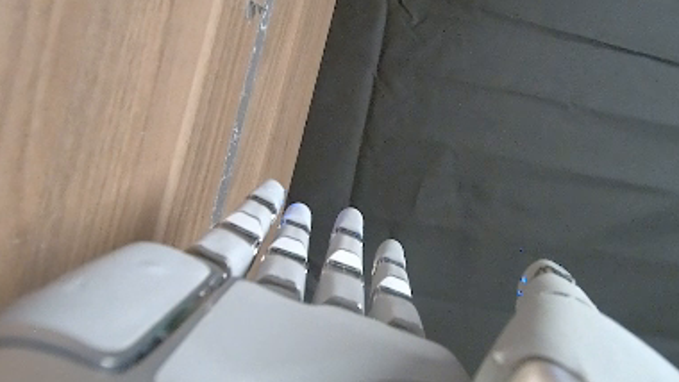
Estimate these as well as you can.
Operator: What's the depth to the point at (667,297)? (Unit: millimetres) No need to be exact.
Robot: about 550 mm
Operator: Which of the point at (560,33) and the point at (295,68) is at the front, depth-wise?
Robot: the point at (295,68)
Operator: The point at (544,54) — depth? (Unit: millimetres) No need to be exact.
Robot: about 554 mm
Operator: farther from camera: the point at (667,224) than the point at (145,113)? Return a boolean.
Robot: true
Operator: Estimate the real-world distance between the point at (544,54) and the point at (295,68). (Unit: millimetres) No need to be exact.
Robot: about 366 mm
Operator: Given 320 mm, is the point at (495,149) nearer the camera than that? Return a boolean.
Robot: false
